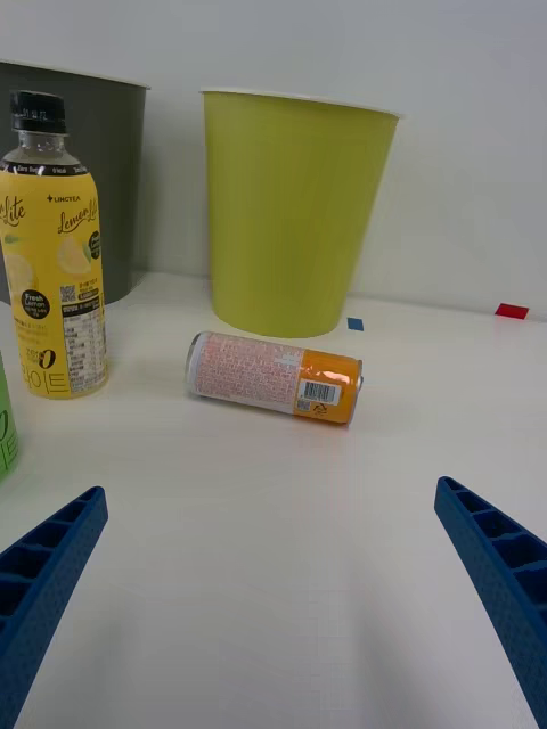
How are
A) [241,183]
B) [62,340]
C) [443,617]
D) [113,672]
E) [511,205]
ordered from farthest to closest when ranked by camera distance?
[511,205], [241,183], [62,340], [443,617], [113,672]

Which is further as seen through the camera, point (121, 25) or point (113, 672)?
point (121, 25)

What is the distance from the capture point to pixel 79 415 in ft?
1.09

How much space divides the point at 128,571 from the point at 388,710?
0.13 meters

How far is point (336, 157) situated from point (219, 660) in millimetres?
390

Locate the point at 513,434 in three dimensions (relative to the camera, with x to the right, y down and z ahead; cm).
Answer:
(20.6, 5.9, 37.9)

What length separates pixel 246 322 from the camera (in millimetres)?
497

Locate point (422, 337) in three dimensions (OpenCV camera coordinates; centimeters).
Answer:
(18.4, -3.4, 54.5)

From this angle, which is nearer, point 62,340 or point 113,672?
point 113,672

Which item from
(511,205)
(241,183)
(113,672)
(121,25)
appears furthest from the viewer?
(511,205)

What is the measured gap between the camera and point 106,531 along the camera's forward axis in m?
0.24

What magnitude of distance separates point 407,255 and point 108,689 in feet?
1.91

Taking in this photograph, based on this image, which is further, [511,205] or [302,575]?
[511,205]

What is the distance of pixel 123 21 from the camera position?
500mm

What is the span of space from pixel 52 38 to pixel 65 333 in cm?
41.4

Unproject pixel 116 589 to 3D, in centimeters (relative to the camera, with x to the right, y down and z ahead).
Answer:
(-7.6, 10.9, 21.6)

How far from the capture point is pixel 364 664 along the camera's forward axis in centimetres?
19.9

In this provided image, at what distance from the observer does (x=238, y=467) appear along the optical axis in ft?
0.99

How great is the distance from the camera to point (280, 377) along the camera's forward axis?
336mm

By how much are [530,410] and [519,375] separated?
7.7 cm

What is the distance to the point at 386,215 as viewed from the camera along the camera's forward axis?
59.4 centimetres

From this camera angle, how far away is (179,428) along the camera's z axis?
33.2 centimetres

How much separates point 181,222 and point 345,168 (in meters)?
0.27
